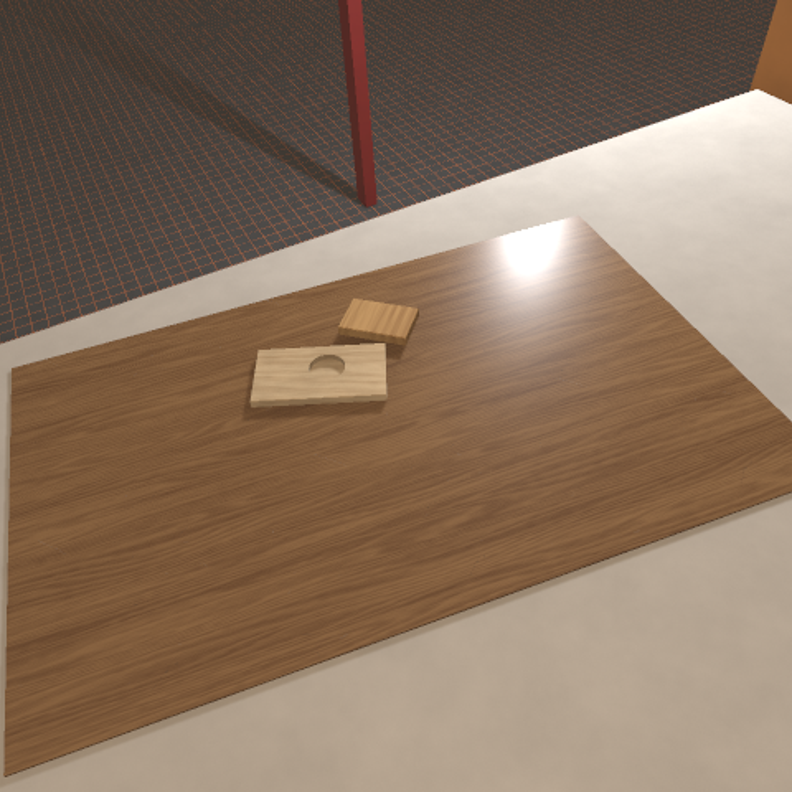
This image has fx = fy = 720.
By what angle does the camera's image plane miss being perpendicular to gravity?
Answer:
about 43°
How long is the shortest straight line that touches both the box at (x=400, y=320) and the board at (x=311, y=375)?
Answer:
about 0.8 cm
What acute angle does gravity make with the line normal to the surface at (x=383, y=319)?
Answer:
about 0°
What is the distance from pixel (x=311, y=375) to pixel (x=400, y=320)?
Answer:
about 11.3 cm
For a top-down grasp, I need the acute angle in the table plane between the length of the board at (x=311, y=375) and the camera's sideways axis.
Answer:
about 1°
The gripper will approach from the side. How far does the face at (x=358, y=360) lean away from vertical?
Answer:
about 90°
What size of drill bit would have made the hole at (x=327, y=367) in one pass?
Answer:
about 3.6 cm
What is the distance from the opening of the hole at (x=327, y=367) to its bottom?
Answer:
about 0.6 cm
